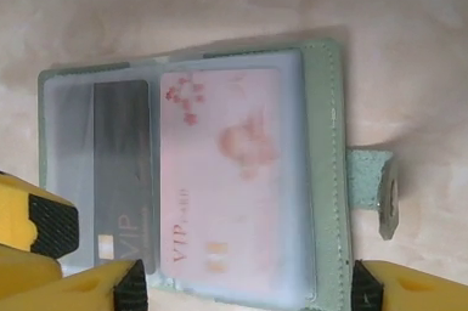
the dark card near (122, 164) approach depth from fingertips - 4.6 inches.
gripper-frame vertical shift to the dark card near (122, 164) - Down: 1.9 inches.
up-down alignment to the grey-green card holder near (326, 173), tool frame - Down: 1.2 inches.
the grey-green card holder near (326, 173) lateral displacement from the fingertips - Right: 1.2 inches.
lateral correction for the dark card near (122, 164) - Left.
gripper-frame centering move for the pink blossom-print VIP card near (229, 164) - Left: 0.3 inches, down: 1.4 inches.
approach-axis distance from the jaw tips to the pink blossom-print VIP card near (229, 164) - 3.8 inches.
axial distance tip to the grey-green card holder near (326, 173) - 3.2 inches.
